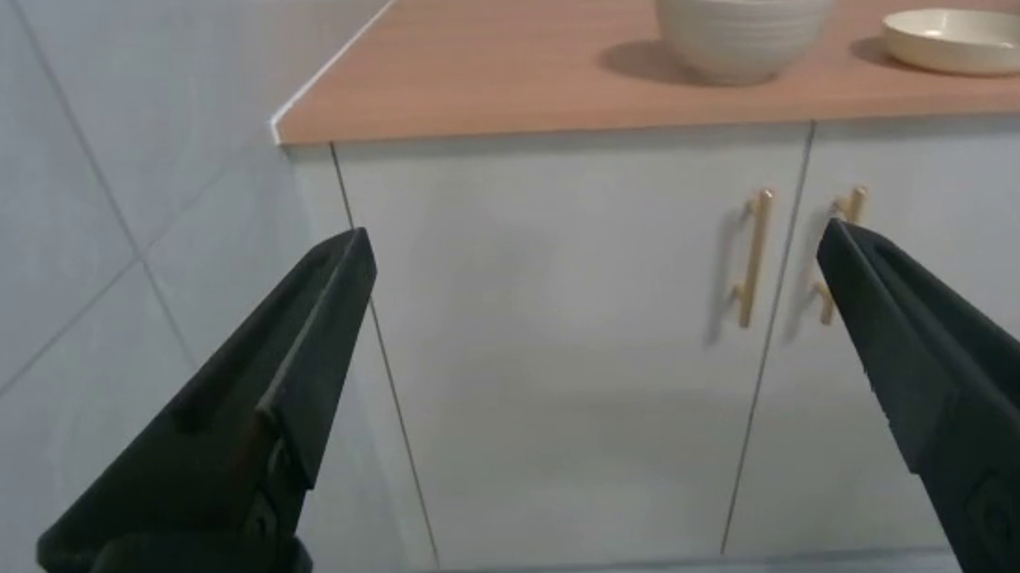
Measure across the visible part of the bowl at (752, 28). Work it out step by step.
True size: about 12.6 cm
Endpoints: (659, 28), (821, 28)
Apparent size = 821 - 659 = 162 px
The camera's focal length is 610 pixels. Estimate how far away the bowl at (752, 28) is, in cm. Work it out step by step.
Distance from the camera = focal length * true size / apparent size = 610 * 12.6 / 162 = 47.4 cm
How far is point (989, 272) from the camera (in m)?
0.598
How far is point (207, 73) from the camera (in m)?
0.387
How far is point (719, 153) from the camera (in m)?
0.507
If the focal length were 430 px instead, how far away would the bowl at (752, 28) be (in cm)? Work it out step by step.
Distance from the camera = focal length * true size / apparent size = 430 * 12.6 / 162 = 33.4 cm
